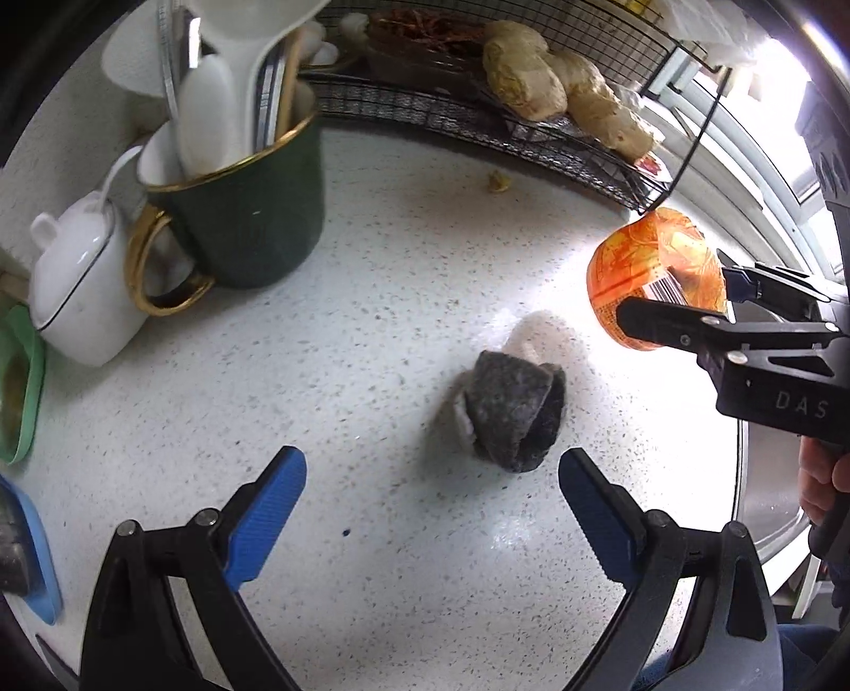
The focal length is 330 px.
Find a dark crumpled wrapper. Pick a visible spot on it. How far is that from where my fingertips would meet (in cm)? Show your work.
Where the fingertips would meet: at (428, 440), depth ≈ 13.1 cm
Dark crumpled wrapper: at (513, 410), depth ≈ 13.8 cm
Forward = object depth − fingertip depth = 13.8 − 13.1 = 0.7 cm
Right of the fingertips ≈ 3.7 cm
Down from the fingertips ≈ -1.1 cm
Total distance = √(forward² + right² + down²) = √(0.7² + 3.7² + (-1.1)²) = 3.9 cm
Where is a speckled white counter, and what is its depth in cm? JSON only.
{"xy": [330, 330], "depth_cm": 17.6}
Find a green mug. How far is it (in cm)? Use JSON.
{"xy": [250, 213], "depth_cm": 11.6}
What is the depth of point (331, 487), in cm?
15.2
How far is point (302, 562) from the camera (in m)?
0.136
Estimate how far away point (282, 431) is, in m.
0.155
